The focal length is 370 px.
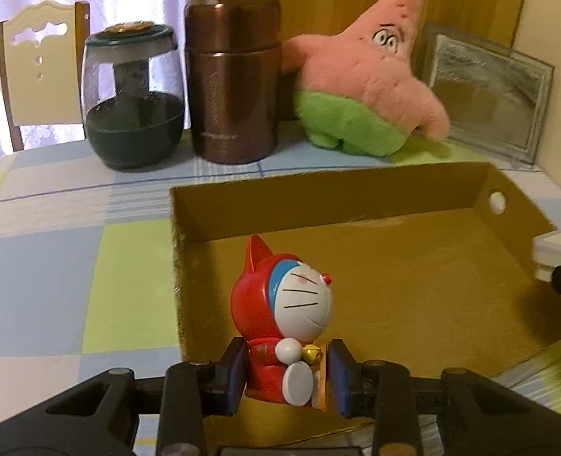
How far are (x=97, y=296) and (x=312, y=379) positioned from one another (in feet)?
0.72

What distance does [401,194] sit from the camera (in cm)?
35.7

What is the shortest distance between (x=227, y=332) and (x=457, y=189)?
0.28 metres

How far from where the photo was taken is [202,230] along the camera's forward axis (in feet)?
1.06

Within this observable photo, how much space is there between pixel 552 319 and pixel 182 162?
1.448 ft

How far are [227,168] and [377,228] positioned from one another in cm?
19.0

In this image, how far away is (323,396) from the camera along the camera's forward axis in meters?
0.13

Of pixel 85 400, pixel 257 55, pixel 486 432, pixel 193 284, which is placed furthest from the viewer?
pixel 257 55

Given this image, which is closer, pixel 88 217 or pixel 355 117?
pixel 88 217

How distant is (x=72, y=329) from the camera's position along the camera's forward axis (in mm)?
249

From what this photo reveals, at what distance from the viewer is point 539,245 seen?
20.8 cm

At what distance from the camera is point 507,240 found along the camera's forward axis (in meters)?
0.35

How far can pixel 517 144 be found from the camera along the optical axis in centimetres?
48.7

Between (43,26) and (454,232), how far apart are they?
112.7cm

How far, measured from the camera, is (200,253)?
31.8cm

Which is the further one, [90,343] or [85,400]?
[90,343]

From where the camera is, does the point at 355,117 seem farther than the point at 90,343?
Yes

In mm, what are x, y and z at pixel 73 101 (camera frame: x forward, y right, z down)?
(911, -595, -376)

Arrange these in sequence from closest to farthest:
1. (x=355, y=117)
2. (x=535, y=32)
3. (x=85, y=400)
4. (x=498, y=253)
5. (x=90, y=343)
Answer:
(x=85, y=400) < (x=90, y=343) < (x=498, y=253) < (x=355, y=117) < (x=535, y=32)

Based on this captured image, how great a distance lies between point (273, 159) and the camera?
450mm

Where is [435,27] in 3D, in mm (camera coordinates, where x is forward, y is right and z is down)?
(462, 228, -304)

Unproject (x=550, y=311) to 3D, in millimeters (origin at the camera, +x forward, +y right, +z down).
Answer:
(283, 262, 75)

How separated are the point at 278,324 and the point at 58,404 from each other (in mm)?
86
